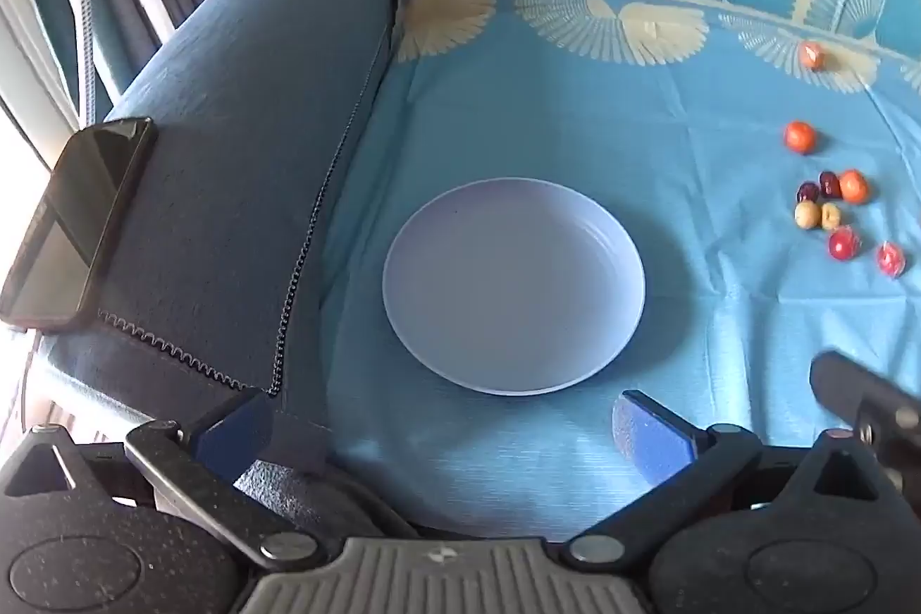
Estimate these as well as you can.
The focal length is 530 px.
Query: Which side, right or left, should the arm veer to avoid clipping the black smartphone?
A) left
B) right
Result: B
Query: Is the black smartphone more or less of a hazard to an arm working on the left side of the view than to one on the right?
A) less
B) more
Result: B
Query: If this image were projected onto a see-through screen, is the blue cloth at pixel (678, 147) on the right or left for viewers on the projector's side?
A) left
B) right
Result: B
